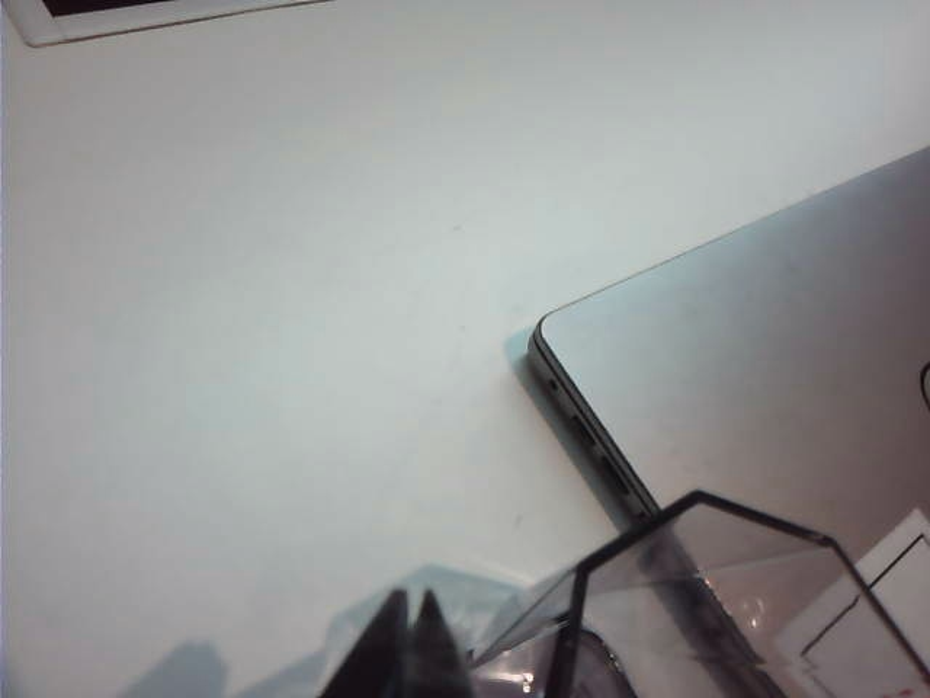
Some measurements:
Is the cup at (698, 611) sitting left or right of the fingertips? Looks like right.
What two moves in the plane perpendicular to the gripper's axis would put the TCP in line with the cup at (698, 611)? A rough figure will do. It's 8 centimetres right and 10 centimetres down in the gripper's frame.
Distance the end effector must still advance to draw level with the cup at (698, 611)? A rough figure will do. 9 centimetres in the pointing direction.
